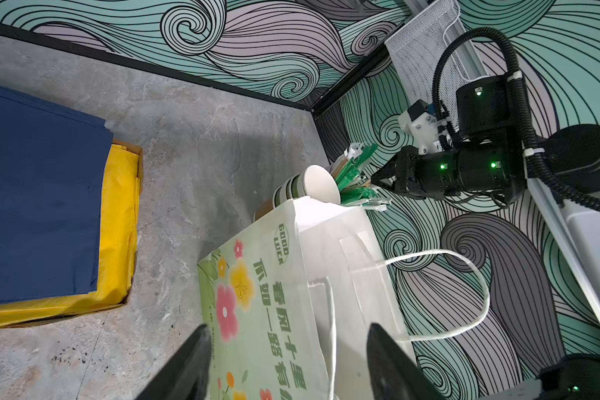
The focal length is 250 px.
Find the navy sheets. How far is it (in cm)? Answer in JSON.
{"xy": [14, 192], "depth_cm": 27.5}
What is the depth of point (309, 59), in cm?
69.0
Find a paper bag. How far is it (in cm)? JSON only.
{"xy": [325, 251], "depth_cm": 34.5}
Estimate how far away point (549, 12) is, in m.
0.501
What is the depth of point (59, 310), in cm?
26.8
